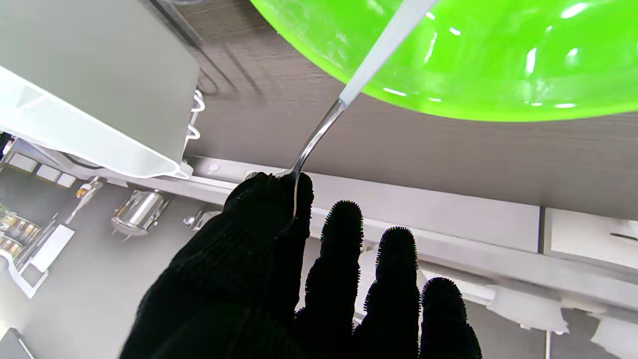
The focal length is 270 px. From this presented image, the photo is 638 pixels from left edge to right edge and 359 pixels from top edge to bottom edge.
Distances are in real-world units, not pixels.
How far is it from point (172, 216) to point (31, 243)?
49.9 cm

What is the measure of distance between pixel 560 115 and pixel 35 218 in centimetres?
112.4

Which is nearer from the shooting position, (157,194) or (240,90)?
(240,90)

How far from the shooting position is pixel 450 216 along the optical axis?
333 millimetres

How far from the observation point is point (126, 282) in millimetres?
460

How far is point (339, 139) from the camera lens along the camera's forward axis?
30.8 centimetres

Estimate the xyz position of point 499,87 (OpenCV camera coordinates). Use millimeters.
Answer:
(79, -43, 114)

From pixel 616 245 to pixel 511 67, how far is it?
29.1cm

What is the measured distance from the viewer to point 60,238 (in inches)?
24.14

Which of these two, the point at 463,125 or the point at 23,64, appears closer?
the point at 23,64

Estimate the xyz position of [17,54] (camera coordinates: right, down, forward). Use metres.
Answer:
(-0.122, -0.056, 0.110)

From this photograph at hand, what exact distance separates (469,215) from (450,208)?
2.2cm

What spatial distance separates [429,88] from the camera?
0.403ft

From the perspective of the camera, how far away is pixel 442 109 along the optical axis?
0.125 metres

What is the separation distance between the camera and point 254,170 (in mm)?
498

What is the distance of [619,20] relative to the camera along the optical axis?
9.1cm

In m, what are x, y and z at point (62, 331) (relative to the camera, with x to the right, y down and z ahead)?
(-0.424, 0.239, 0.454)

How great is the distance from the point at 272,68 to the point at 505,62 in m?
0.166

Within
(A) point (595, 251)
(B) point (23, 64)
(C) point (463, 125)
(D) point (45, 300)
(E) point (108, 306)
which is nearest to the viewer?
(B) point (23, 64)

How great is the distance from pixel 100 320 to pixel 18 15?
0.485 meters

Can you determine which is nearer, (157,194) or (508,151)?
(508,151)

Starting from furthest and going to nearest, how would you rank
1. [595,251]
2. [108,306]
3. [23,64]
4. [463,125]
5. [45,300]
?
[45,300] > [108,306] > [595,251] > [463,125] > [23,64]

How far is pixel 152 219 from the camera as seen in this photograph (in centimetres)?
52.5
